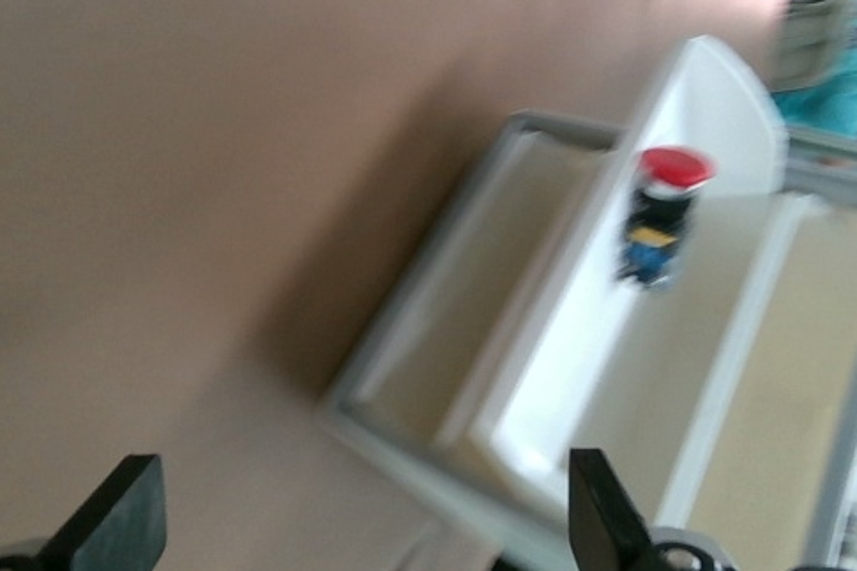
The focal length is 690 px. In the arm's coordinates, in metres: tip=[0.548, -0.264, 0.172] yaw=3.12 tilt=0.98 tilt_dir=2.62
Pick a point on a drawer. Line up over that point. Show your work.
Drawer: at (564, 377)
Spot straight below the gripper: (17, 242)
Error right in the picture ≈ 0.216 m
Error up in the picture ≈ -0.154 m
Picture right, in the arm's axes = (cos(yaw), sin(yaw)) = (cos(3.12), sin(3.12)) = (-1.000, 0.022)
Picture up, in the arm's axes = (-sin(yaw), cos(yaw)) = (-0.022, -1.000)
Move = error right · picture right + error up · picture up = 0.216 · (-1.000, 0.022) + (-0.154) · (-0.022, -1.000) = (-0.213, 0.159) m
Goal = tip + move = (0.548, -0.264) + (-0.213, 0.159) = (0.335, -0.105) m
Distance to move = √((-0.213)² + 0.159²) = 0.266 m
Lined up already (within 0.02 m)? 0.266 ≥ 0.02, so no
